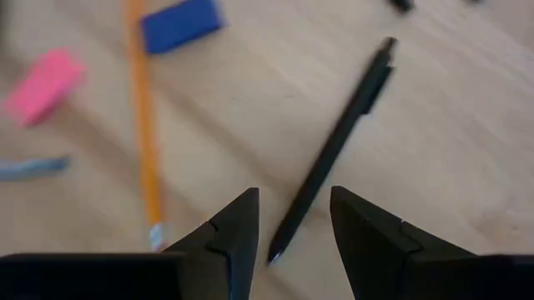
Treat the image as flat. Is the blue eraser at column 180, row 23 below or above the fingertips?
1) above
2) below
1

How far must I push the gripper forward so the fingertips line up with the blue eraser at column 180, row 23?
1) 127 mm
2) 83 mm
2

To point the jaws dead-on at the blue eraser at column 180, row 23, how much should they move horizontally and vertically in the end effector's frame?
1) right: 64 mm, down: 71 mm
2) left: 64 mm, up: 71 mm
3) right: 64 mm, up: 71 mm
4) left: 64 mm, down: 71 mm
2

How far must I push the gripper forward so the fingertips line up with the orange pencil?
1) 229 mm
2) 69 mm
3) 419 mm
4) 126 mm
2

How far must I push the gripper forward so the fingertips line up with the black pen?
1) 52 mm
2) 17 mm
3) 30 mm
1

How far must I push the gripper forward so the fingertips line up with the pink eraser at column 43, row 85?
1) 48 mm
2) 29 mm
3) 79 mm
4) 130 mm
3

